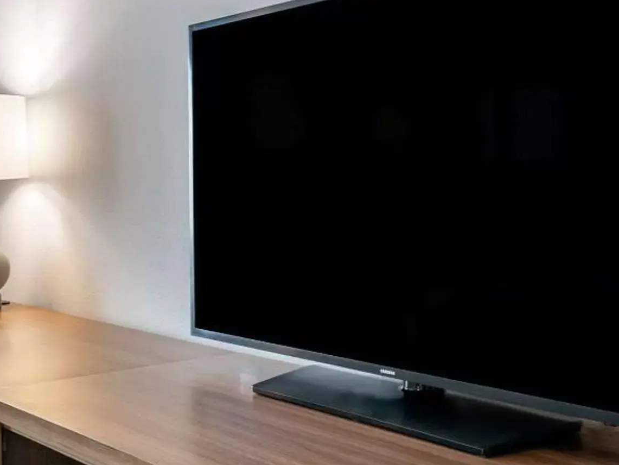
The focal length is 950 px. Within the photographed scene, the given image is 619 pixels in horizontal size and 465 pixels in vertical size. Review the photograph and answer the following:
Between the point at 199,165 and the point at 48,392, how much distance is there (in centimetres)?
51

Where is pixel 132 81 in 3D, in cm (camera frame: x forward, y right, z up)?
(238, -46, 39)

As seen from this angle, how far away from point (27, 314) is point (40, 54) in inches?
30.2

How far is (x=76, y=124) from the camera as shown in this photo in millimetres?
2595

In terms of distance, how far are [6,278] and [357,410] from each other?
1.61 metres

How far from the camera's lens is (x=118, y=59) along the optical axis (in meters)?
2.43

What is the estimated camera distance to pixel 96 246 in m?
2.54

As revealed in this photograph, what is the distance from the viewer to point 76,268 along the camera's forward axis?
8.63 feet

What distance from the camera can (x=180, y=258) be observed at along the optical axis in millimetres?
2255

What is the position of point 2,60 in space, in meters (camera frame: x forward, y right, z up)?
(2.91, -0.97, 0.55)

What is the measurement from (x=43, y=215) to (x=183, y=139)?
754 mm

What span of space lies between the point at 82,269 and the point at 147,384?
0.96m

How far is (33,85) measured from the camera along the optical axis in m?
2.77

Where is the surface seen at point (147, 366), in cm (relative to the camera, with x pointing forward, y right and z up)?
(192, -33, -27)

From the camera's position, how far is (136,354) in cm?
206

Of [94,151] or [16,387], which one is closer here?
[16,387]

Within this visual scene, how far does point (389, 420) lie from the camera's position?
4.61 ft

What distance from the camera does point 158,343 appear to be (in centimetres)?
220

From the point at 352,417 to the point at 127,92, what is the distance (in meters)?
1.26
